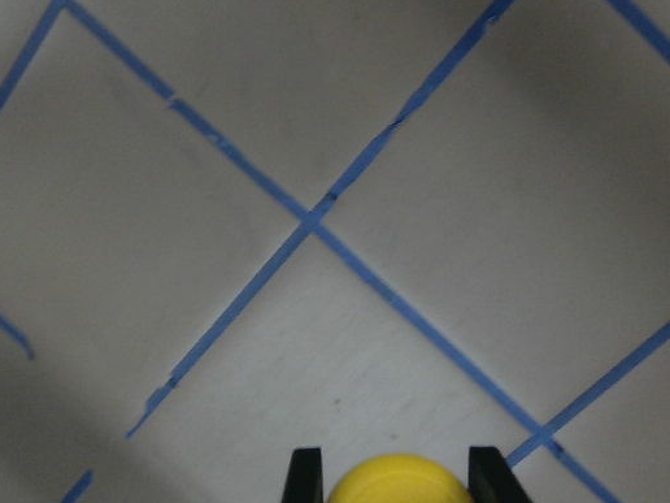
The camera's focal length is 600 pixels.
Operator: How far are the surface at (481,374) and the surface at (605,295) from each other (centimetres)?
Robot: It's about 10.6 centimetres.
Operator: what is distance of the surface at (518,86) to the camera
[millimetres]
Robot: Around 394 millimetres.
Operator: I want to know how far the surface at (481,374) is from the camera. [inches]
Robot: Roughly 17.6 inches.
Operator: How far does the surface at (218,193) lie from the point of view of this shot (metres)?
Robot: 0.448 metres.
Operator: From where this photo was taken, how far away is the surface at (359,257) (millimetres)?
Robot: Looks like 442 millimetres.
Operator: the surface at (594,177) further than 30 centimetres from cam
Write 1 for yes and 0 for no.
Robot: 1
